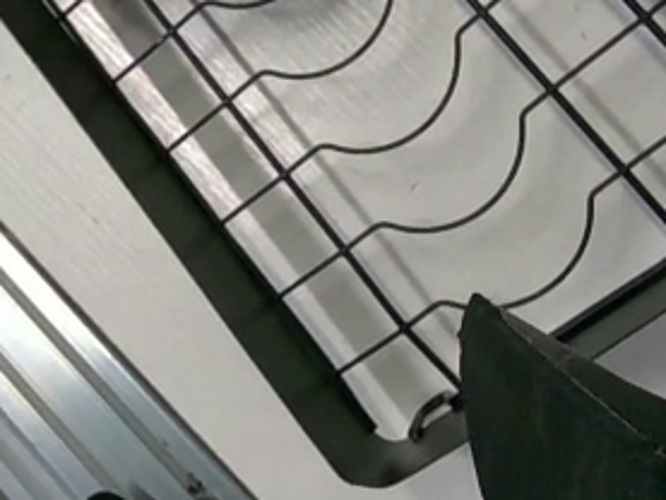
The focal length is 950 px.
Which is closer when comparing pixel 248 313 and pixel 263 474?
pixel 248 313

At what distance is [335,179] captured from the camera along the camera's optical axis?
35.8 centimetres

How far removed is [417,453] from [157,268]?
134 mm

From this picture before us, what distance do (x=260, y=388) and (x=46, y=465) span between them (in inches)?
4.34

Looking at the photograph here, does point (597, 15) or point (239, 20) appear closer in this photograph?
point (597, 15)

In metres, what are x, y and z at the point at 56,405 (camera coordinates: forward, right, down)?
(0.412, -0.123, 0.069)

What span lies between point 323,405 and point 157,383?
84 millimetres

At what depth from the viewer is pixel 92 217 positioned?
39.8 centimetres

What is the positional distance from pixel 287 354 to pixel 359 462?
0.048m

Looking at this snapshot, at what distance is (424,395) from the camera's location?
361mm

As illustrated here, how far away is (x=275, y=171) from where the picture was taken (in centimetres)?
36.3

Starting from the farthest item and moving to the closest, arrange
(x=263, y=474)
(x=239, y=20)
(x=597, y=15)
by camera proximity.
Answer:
(x=263, y=474)
(x=239, y=20)
(x=597, y=15)

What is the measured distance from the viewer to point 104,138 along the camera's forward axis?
35.5 cm

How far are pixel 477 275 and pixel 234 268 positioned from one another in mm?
90

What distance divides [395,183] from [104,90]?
0.396 ft

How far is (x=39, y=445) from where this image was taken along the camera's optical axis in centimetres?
41.6

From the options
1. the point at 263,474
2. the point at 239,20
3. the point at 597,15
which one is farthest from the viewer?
the point at 263,474

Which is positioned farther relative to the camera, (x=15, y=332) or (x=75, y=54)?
(x=15, y=332)

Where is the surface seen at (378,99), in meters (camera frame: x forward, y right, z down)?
(0.350, 0.016, -0.055)

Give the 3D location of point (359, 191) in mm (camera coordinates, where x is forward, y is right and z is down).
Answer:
(357, 9, -22)

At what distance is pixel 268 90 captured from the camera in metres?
0.359

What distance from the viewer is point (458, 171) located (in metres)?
0.347

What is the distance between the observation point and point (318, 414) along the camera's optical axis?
344mm
